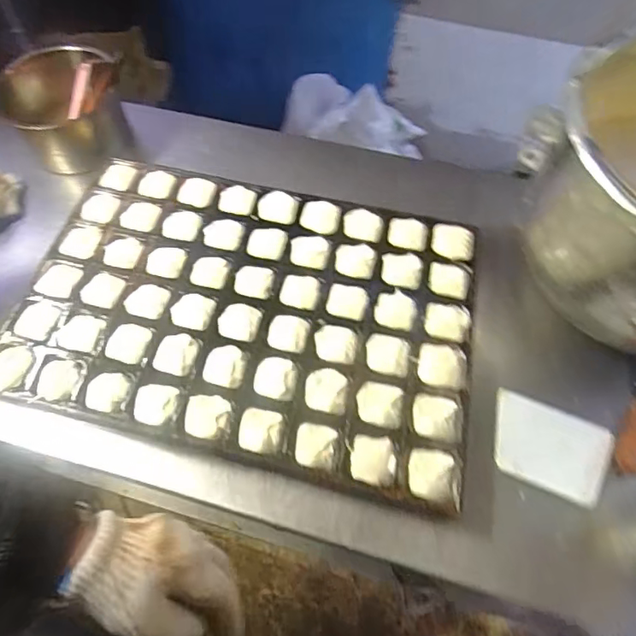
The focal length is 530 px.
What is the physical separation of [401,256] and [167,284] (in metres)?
0.325

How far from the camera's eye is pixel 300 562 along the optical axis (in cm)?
128.6

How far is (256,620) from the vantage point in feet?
4.096

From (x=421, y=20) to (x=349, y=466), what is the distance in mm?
2156

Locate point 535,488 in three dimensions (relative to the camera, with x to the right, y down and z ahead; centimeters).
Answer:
(24.3, 18.6, 64.6)

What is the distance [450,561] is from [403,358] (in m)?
0.218

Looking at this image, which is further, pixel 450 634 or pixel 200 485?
pixel 450 634

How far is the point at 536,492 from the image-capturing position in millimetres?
644

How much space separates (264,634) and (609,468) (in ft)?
2.909

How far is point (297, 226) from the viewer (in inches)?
29.91

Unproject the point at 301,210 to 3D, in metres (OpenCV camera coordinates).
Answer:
(-0.025, -0.160, 0.768)

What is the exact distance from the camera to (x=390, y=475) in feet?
2.031

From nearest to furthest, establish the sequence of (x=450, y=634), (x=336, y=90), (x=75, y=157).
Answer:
(x=75, y=157) < (x=450, y=634) < (x=336, y=90)

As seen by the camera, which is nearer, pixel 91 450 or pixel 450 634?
pixel 91 450

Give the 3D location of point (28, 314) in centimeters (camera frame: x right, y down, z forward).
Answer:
(-37.3, -0.8, 68.1)

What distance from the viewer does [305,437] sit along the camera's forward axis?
638 mm

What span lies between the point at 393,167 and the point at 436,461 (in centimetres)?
52.4

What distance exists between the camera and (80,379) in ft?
2.130

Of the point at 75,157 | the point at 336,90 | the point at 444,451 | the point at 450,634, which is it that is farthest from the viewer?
the point at 336,90

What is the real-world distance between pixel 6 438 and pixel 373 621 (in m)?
0.904

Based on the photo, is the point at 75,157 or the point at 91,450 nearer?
the point at 91,450

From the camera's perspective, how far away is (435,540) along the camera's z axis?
0.610m

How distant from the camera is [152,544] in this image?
0.461 meters
